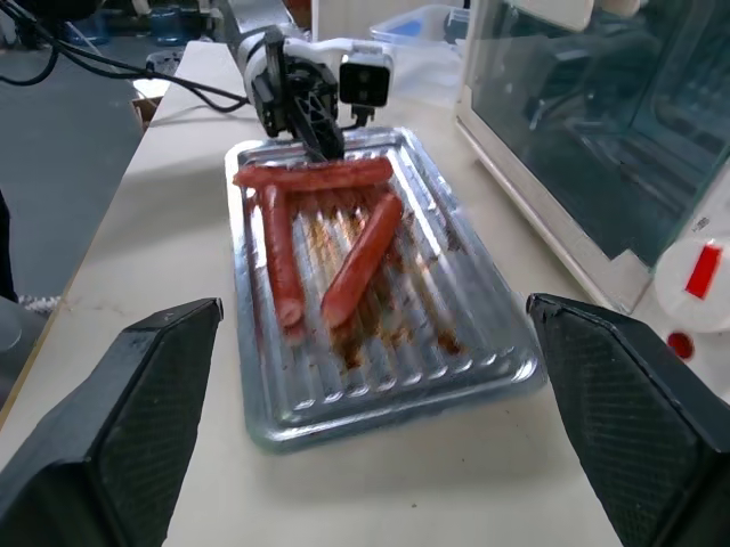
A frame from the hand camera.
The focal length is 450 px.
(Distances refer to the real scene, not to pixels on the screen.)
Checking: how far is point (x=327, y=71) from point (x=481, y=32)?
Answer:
0.138 m
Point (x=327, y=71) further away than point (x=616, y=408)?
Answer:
yes
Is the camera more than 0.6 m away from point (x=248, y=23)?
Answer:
no
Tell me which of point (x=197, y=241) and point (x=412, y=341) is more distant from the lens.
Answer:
point (x=197, y=241)
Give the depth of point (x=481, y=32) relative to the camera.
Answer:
0.373 m
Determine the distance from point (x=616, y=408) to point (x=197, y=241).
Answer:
0.291 m
